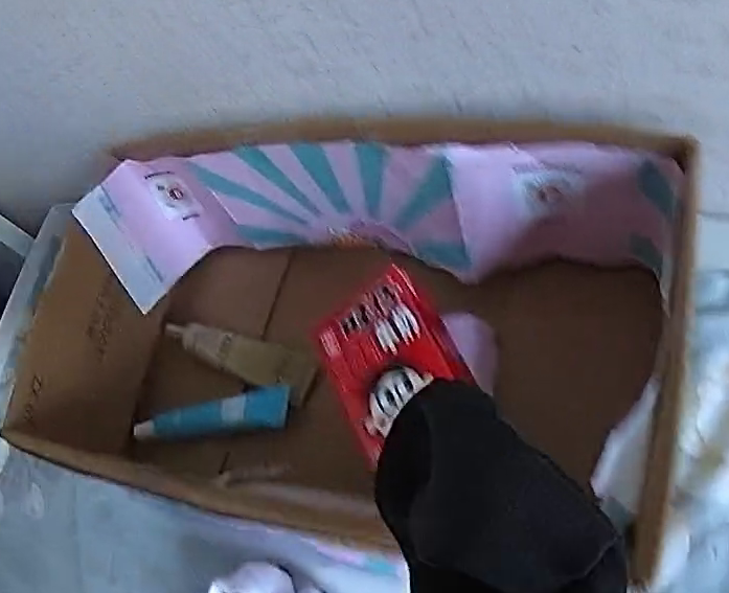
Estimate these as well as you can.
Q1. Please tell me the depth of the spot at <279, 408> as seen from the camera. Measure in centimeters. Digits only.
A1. 34

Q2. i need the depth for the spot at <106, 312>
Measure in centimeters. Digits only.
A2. 38

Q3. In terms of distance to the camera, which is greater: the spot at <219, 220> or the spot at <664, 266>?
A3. spot at <219, 220>

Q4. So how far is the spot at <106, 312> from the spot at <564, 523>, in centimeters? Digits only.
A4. 35

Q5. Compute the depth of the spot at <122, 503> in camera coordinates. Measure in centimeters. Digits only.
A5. 36

